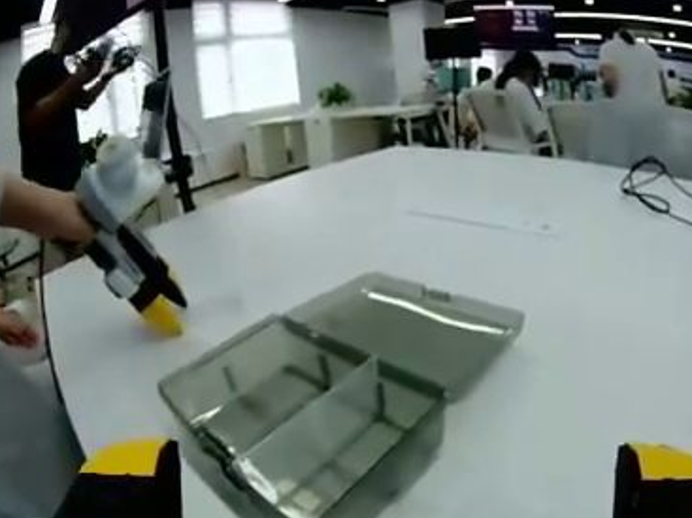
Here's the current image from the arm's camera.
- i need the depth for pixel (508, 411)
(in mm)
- 241 mm
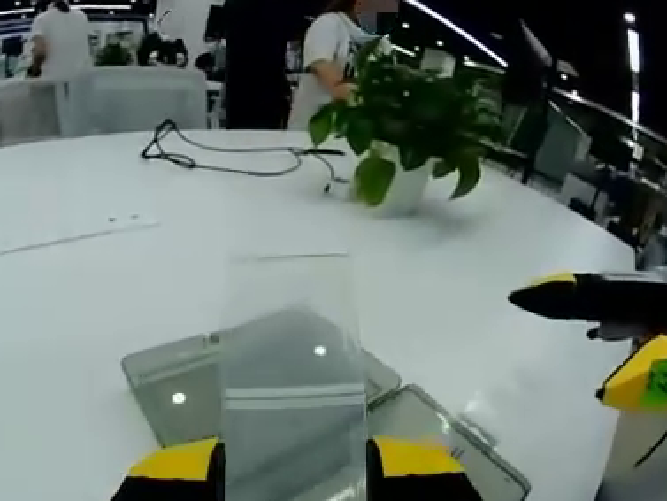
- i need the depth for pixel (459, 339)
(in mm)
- 384 mm
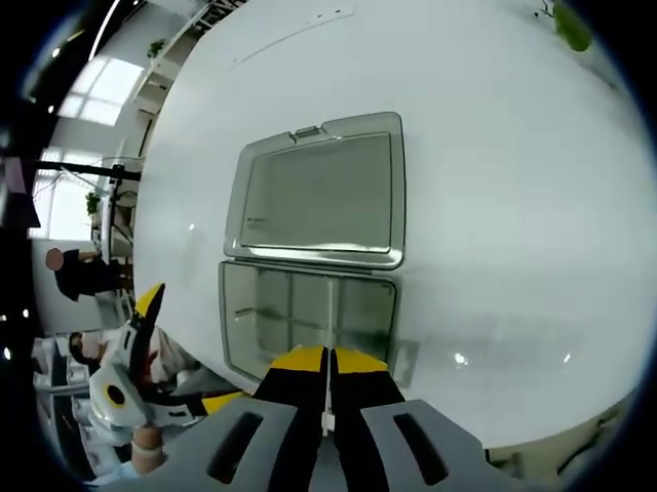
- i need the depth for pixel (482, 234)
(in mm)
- 134 mm
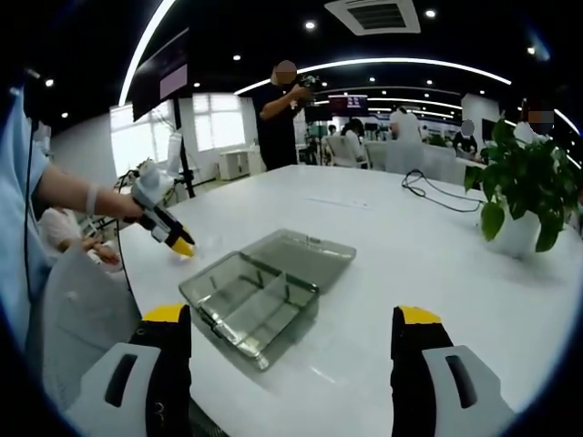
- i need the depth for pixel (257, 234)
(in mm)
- 446 mm
